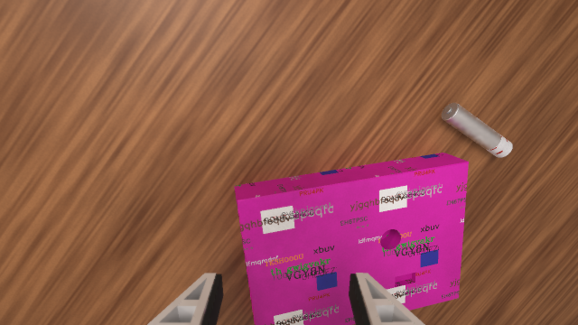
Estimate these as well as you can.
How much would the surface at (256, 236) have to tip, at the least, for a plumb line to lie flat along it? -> About 90 degrees
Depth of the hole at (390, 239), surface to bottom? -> About 1.0 centimetres
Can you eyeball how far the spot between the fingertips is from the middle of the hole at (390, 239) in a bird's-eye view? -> About 6.3 centimetres
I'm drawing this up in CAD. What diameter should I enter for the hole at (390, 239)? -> About 1.1 centimetres
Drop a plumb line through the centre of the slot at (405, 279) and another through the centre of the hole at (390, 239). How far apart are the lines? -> About 2.7 centimetres
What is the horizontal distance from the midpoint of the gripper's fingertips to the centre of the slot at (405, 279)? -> About 8.2 centimetres
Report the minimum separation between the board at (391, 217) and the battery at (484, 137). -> About 1.3 centimetres
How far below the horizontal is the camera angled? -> About 70 degrees
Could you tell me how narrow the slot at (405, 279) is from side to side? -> About 0.6 centimetres
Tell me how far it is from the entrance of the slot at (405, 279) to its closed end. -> About 0.4 centimetres
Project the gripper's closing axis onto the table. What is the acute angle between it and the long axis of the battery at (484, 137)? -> About 30 degrees
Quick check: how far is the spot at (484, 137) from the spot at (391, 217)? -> About 6.6 centimetres
